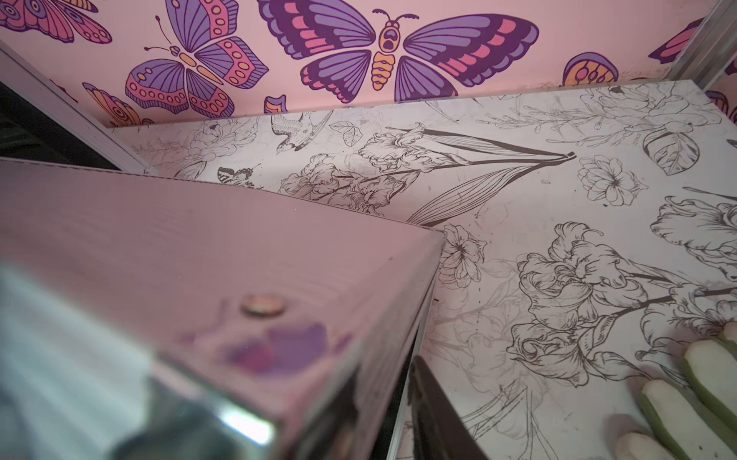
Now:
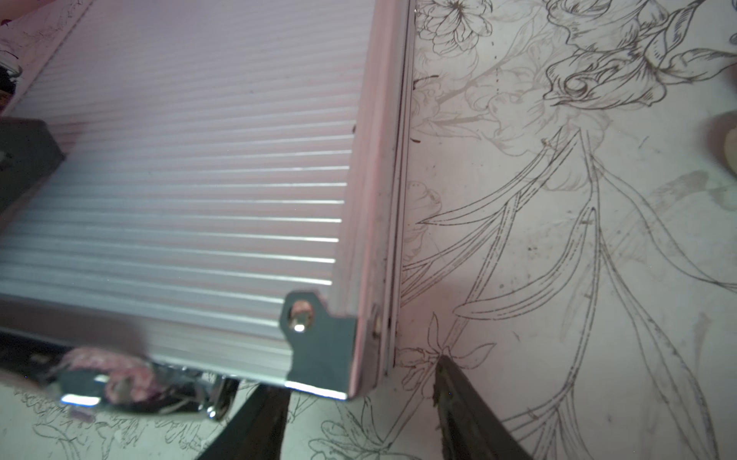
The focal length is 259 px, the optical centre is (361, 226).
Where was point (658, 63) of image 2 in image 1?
[586, 353]
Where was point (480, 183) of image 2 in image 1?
hidden
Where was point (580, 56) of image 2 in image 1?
[536, 326]
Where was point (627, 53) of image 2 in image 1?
[566, 336]
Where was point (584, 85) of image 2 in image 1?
[535, 351]
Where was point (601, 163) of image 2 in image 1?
[537, 423]
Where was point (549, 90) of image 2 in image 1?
[511, 345]
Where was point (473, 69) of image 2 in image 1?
[463, 305]
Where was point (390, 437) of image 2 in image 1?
out of view
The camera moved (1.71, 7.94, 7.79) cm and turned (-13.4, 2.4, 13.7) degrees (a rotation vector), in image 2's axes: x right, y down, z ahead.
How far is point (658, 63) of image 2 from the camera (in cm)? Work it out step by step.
Same point in image 1: (586, 353)
Lens distortion: small, but non-square pixels can throw off triangulation
Depth ~ 13.4 cm
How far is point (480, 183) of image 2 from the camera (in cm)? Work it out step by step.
Same point in image 1: hidden, so can't triangulate
Depth ~ 13.8 cm
